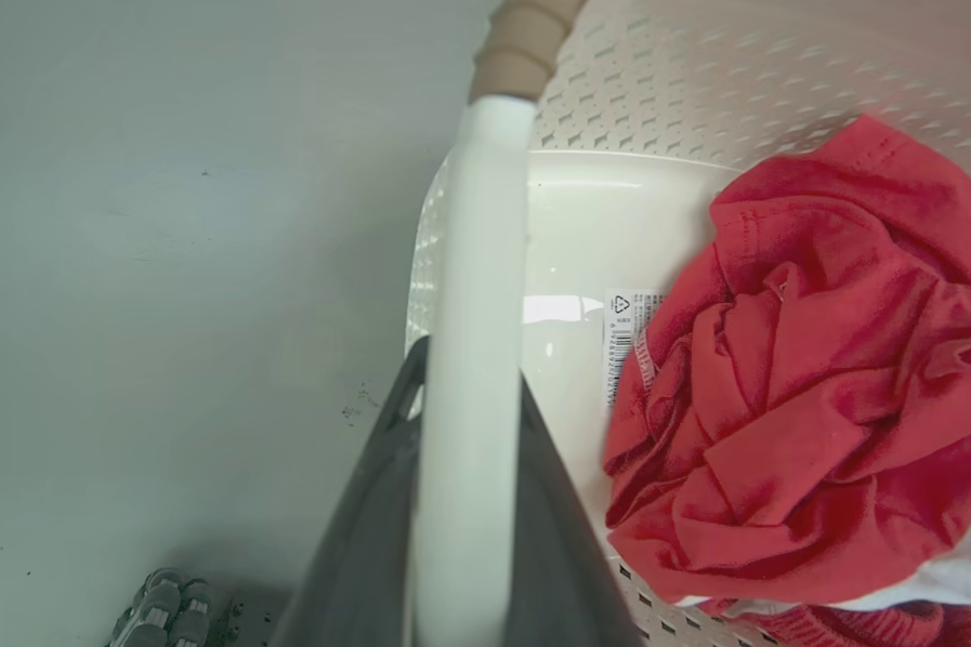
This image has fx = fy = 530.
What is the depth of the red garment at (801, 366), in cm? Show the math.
Actual size ≈ 12.7 cm
Edge pixels: (703, 254), (956, 542)
Size in pixels = √((956 - 703)² + (542 - 254)²) = 383 px
Distance = focal length × actual size / size in pixels = 530 × 12.7 / 383 = 17.6 cm
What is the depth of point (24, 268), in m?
0.306
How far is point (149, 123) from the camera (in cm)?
32.4
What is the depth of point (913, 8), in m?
0.130
